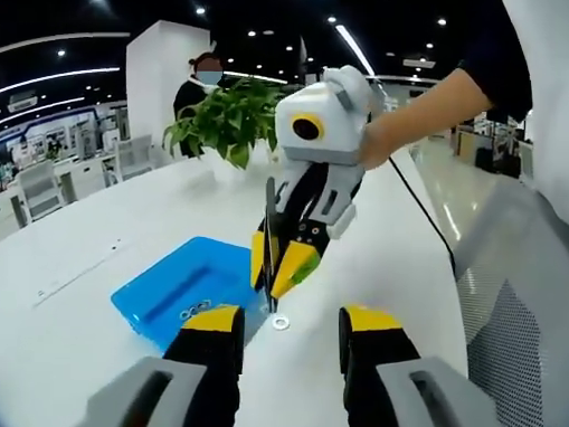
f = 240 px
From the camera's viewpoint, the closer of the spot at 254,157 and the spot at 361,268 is the spot at 361,268.
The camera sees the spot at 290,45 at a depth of 402.9 cm.
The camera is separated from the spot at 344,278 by 31.1 cm.
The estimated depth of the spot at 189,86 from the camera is 135.6 cm.
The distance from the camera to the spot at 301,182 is 21.9 cm.
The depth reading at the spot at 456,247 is 32.1 cm.
